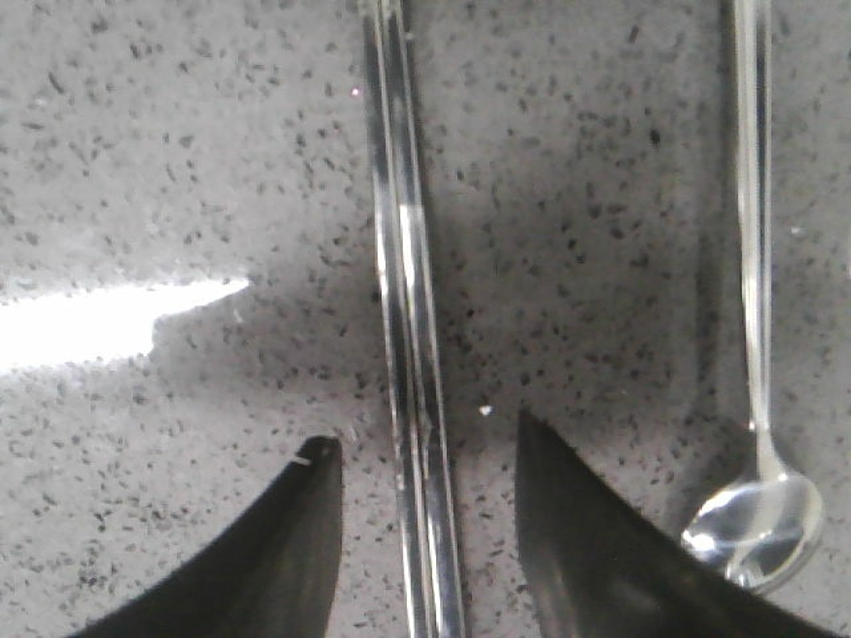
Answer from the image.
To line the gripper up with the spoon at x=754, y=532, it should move 0.076 metres right and 0.035 metres down.
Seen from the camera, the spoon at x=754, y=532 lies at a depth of 0.157 metres.
